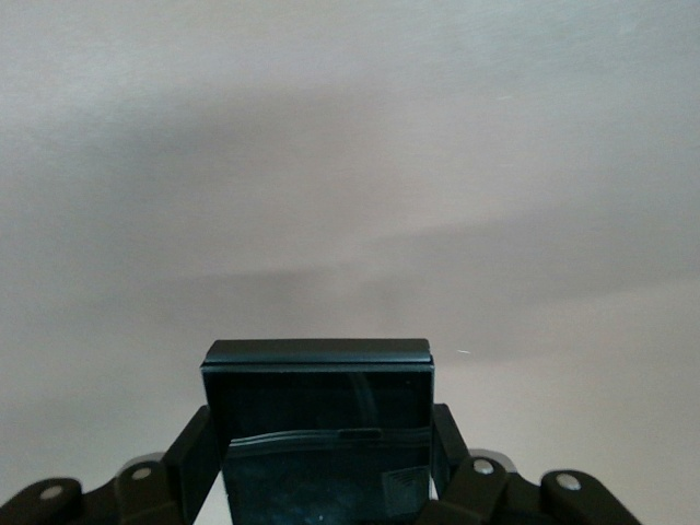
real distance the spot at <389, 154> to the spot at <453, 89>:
4 centimeters
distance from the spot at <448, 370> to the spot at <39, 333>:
25 centimeters
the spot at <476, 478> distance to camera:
10 centimeters
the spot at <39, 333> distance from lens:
25 centimeters
